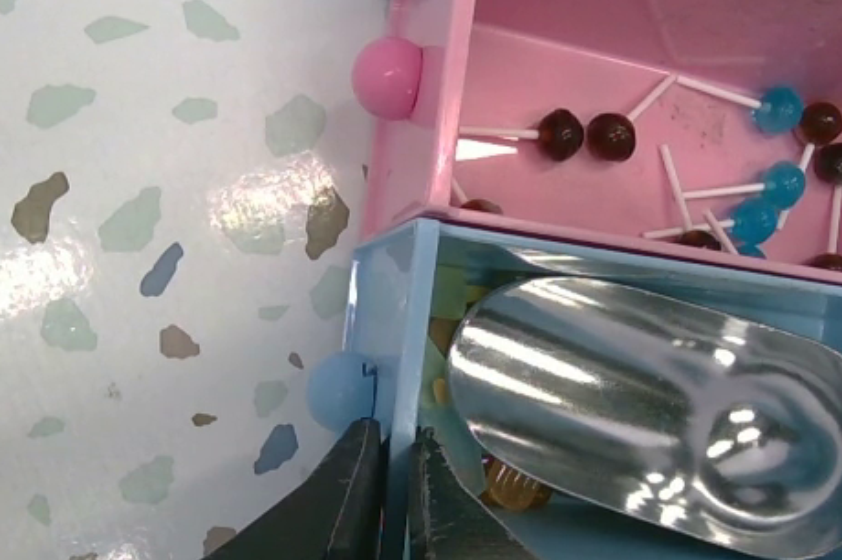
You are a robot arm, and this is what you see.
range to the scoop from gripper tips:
9.4 cm
